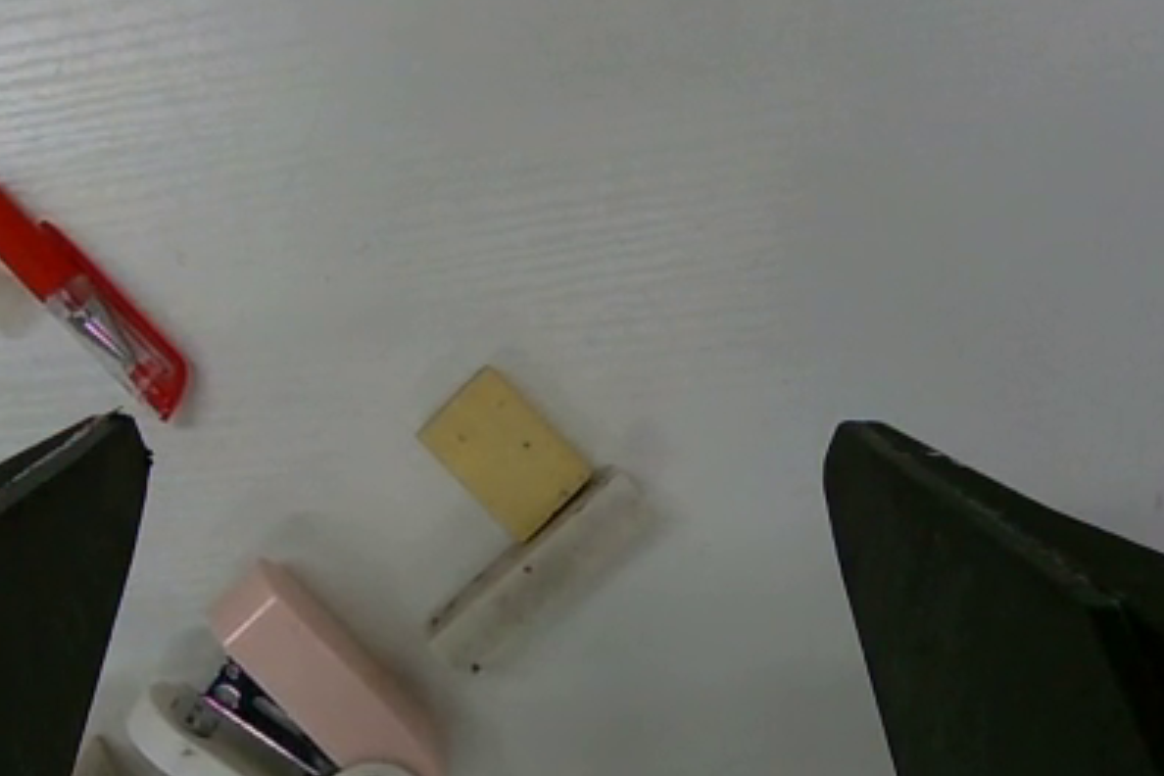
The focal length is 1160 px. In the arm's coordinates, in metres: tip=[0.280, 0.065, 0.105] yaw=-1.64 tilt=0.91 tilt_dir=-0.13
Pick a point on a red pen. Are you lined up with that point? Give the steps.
Red pen: at (39, 257)
Spot straight below the gripper: (453, 405)
Error right in the image: about -0.087 m
Error up in the image: about 0.032 m
Image right, in the arm's axes = (cos(yaw), sin(yaw)) = (cos(-1.64), sin(-1.64)) = (-0.069, -0.998)
Image up, in the arm's axes = (-sin(yaw), cos(yaw)) = (0.998, -0.069)
Move = error right * image right + error up * image up = -0.087 * (-0.069, -0.998) + 0.032 * (0.998, -0.069) = (0.038, 0.085) m
Goal = tip + move = (0.280, 0.065) + (0.038, 0.085) = (0.318, 0.150) m
Distance to move = sqrt(0.038^2 + 0.085^2) = 0.093 m
Lined up (within 0.02 m)? 0.093 >= 0.02, so no
